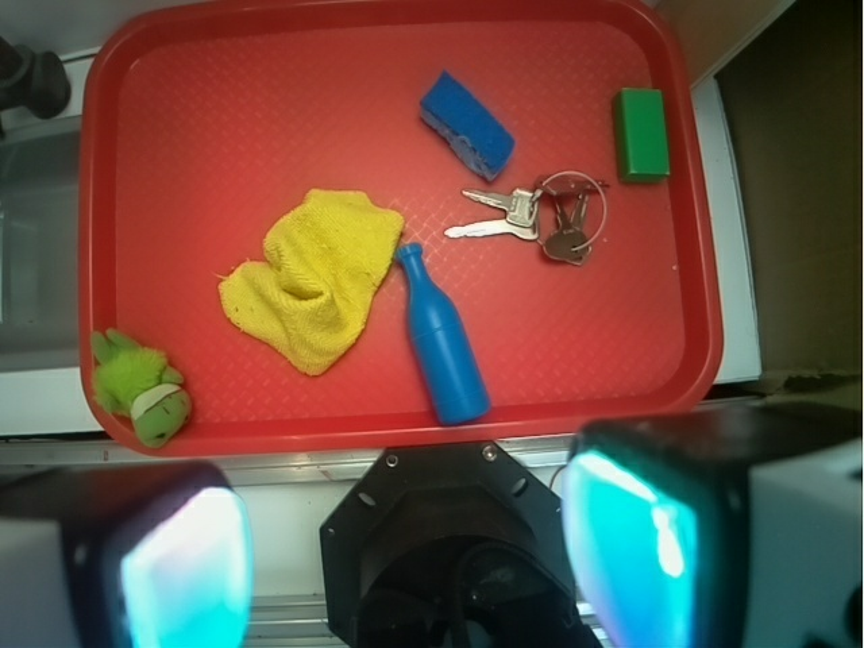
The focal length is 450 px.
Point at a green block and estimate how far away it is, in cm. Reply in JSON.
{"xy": [641, 132], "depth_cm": 28.7}
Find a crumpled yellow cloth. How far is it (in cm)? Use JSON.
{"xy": [315, 277], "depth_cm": 23.8}
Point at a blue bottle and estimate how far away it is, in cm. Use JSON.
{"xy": [443, 338], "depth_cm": 25.3}
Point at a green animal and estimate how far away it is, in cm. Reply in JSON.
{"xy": [138, 388], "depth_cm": 24.9}
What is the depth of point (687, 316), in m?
0.29
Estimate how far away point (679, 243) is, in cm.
29.2
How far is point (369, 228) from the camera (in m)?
0.26
